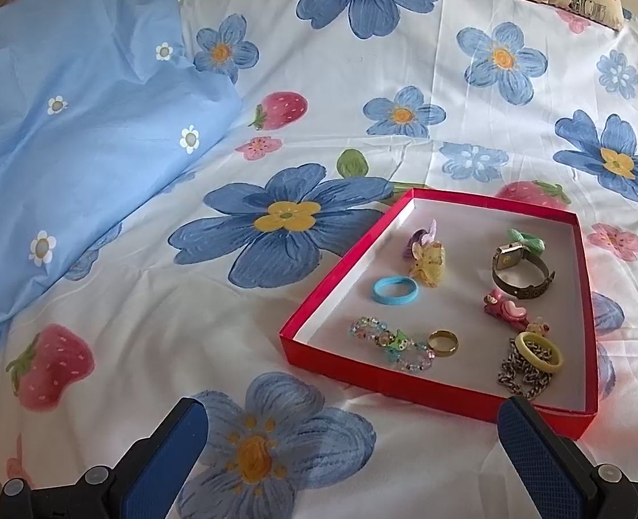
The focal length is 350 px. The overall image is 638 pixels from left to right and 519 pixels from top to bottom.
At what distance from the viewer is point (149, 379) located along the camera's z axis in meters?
0.245

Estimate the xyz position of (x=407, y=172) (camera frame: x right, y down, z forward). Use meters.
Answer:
(0.129, -0.132, 0.508)

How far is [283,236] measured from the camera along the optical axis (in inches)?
15.63

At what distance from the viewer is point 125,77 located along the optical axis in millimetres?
599

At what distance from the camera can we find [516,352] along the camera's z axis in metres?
0.212

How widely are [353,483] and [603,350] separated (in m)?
0.208

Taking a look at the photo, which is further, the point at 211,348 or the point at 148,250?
the point at 148,250

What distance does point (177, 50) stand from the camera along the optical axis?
2.226 ft

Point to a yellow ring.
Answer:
(554,365)

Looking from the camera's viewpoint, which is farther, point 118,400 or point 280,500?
point 118,400

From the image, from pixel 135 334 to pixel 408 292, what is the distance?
0.822ft

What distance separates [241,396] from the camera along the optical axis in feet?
0.715

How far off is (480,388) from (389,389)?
6.2cm

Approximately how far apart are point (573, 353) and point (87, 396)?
0.387 meters

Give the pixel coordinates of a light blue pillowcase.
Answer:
[50, 136]

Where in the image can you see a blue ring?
[395,290]

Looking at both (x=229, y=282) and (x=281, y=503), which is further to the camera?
(x=229, y=282)

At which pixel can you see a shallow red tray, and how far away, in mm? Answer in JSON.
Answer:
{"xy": [563, 309], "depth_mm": 243}

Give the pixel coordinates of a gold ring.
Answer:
[443,343]

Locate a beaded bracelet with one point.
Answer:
(391, 345)

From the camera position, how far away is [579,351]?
19.9 centimetres

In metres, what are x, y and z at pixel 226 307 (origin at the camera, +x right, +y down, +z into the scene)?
(-0.081, 0.040, 0.299)

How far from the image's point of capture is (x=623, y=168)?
46.1 centimetres
